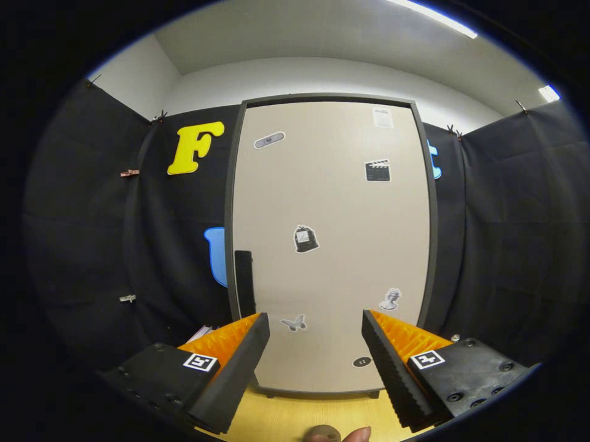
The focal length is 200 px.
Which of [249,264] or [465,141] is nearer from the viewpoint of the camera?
[249,264]

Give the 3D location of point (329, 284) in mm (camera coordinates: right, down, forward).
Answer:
(56, 121, 314)

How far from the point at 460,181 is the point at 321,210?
3.396 feet

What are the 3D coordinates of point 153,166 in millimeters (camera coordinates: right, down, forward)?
(-728, -322, 808)

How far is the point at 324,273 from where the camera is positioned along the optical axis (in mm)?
316

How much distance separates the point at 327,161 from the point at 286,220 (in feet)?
0.442

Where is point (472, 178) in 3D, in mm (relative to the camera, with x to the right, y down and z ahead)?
(994, -296, 792)

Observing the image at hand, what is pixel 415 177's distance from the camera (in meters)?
0.294

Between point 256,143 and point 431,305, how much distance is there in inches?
49.10

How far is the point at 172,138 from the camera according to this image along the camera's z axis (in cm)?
82.7

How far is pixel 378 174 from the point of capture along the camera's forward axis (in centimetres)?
30.7

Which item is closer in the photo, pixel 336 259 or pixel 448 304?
pixel 336 259

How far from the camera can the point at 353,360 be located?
303 millimetres

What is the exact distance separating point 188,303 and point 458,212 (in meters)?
1.490

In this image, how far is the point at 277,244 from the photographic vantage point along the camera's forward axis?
33.1 cm

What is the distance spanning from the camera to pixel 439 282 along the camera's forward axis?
86.6cm

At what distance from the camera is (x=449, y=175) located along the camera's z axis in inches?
32.76

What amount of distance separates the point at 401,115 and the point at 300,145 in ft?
0.705

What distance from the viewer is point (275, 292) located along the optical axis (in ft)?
1.073

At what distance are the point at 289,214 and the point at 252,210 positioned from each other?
0.066 metres

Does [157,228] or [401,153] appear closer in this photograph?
[401,153]
